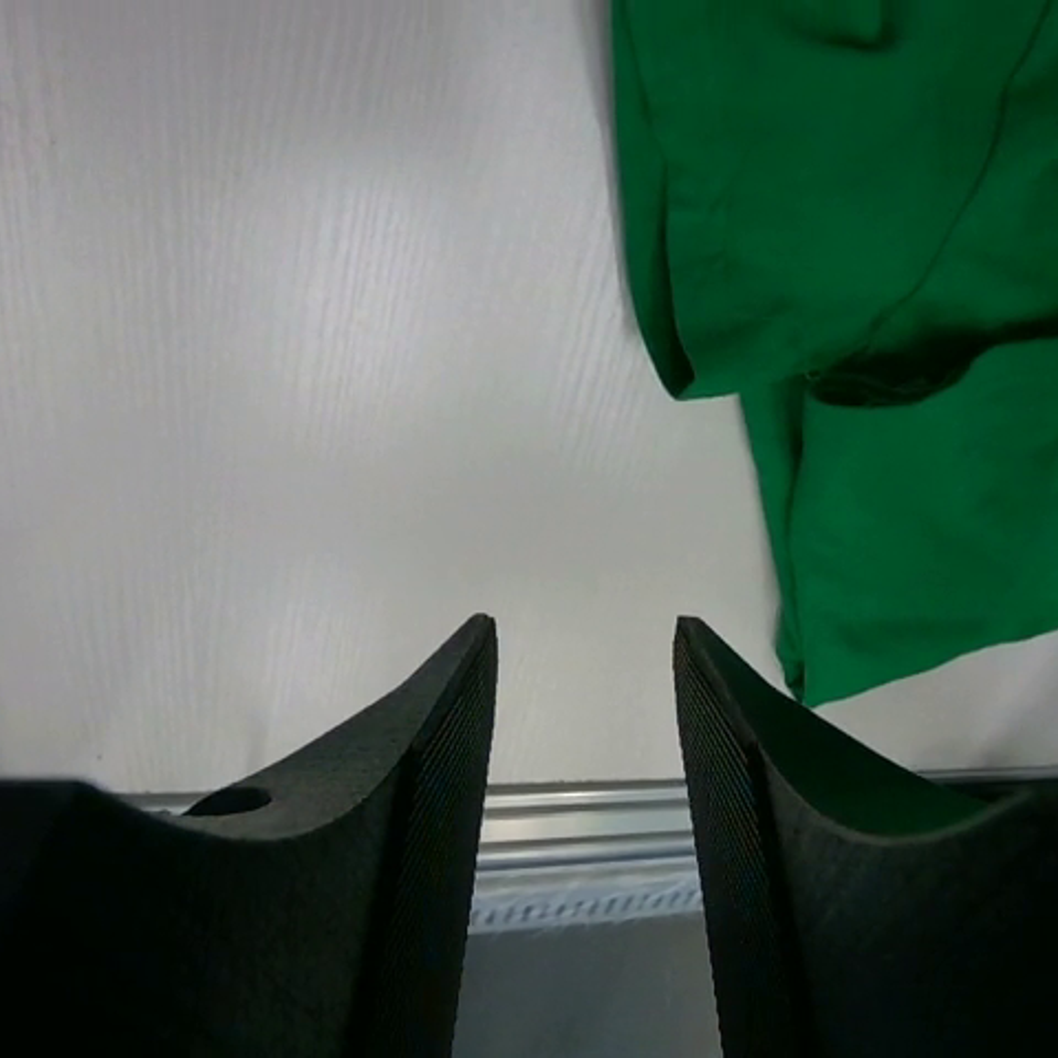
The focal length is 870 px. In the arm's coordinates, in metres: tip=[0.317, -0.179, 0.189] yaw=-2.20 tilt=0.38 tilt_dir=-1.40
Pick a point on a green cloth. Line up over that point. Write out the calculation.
Green cloth: pixel (871, 188)
Going straight down, the gripper lands at: (444, 297)
Error right in the picture ≈ 0.138 m
Error up in the picture ≈ 0.033 m
Picture right, in the arm's axes = (cos(yaw), sin(yaw)) = (cos(-2.20), sin(-2.20)) = (-0.589, -0.808)
Picture up, in the arm's axes = (-sin(yaw), cos(yaw)) = (0.808, -0.589)
Move = error right × picture right + error up × picture up = 0.138 × (-0.589, -0.808) + 0.033 × (0.808, -0.589) = (-0.055, -0.131) m
Target = tip + move = (0.317, -0.179) + (-0.055, -0.131) = (0.262, -0.310) m
Distance to move = √((-0.055)² + (-0.131)²) = 0.142 m
Lined up already (within 0.02 m)? 0.142 ≥ 0.02, so no
